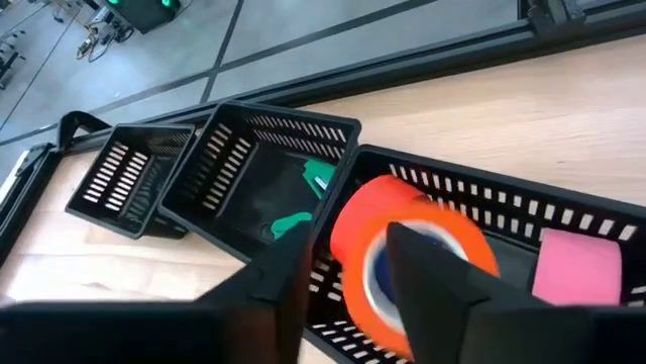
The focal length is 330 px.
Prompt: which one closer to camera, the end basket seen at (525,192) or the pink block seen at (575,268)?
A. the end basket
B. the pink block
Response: B. the pink block

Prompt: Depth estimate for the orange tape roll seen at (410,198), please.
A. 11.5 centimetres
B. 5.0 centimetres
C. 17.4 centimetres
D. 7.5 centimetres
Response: C. 17.4 centimetres

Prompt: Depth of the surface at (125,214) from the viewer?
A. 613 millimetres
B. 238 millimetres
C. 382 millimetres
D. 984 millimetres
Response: C. 382 millimetres

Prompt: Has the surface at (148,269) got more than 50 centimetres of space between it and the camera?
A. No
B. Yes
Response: A. No

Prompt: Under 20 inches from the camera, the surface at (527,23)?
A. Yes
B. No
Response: A. Yes

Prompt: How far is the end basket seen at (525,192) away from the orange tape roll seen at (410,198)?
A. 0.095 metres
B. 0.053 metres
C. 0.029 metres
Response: B. 0.053 metres

